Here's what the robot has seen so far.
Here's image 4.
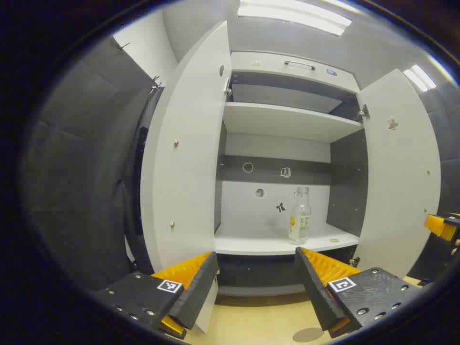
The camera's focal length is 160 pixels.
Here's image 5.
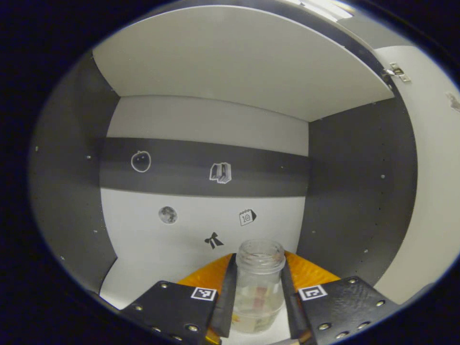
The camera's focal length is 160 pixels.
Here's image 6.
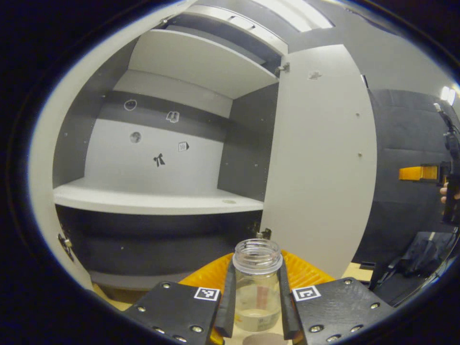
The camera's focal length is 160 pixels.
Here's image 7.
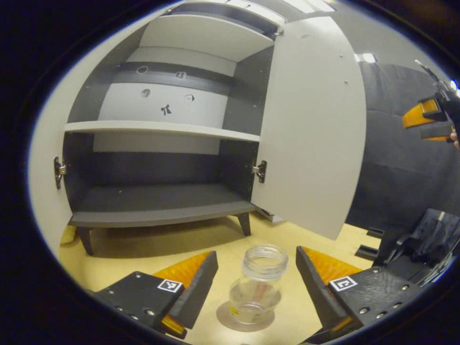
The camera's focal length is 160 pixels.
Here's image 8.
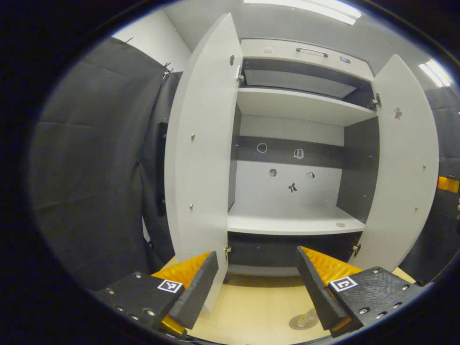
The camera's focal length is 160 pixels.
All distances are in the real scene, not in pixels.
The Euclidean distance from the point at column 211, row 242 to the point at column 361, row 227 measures 0.504m.
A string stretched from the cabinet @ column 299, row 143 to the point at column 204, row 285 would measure 0.688m.
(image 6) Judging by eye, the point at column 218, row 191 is 0.567m from the camera.
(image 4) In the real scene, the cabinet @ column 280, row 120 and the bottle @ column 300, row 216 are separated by 0.363m, point to point.
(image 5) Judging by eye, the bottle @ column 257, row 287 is 0.087m from the camera.
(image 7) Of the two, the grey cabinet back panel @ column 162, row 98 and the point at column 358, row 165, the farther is the grey cabinet back panel @ column 162, row 98.
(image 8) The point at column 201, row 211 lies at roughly 0.239m from the camera.
